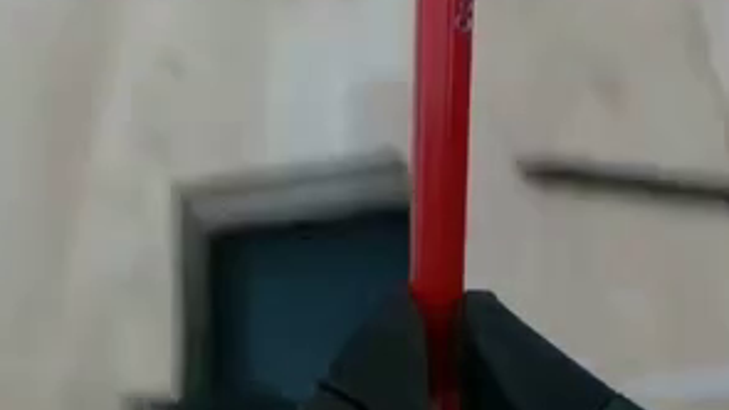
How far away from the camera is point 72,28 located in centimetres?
46.7

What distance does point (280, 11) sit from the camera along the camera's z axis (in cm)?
45.2

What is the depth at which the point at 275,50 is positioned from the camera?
440mm

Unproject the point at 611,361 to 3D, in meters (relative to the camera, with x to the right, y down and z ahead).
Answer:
(0.107, 0.068, 0.347)

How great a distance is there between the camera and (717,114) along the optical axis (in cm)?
38.8

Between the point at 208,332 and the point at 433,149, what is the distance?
0.972ft

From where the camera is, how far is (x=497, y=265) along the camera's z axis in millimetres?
372

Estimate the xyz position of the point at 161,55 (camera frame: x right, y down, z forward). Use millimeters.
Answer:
(-114, -84, 449)

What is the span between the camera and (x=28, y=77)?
456mm

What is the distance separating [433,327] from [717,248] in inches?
12.06

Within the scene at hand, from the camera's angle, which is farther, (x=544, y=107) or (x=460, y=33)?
(x=544, y=107)

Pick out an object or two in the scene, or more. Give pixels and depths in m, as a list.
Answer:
- red pen (446, 20): 0.095 m

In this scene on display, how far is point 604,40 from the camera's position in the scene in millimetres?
415

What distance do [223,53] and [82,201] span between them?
11.0cm

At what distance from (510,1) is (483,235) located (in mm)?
139

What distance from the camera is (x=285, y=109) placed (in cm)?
42.3

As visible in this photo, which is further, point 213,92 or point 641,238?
point 213,92

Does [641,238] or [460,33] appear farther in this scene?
[641,238]
